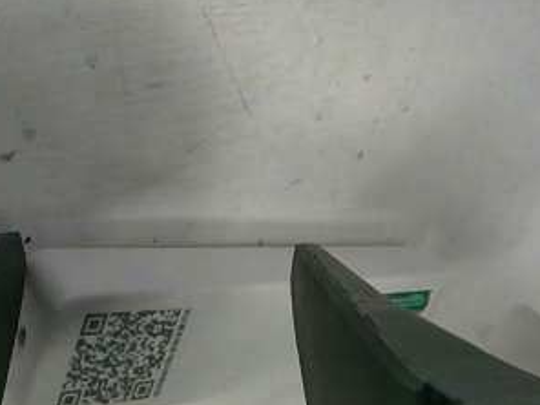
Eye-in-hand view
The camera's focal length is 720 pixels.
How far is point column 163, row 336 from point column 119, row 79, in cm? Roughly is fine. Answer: Close to 6 centimetres.
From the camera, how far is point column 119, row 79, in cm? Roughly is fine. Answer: 15 centimetres from the camera.
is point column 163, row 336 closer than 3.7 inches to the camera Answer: Nope.
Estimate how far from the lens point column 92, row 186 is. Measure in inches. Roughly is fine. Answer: Its depth is about 6 inches.
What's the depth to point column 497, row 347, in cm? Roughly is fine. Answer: That's 35 centimetres.
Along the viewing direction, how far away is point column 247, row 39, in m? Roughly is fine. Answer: Estimated at 0.17 metres.
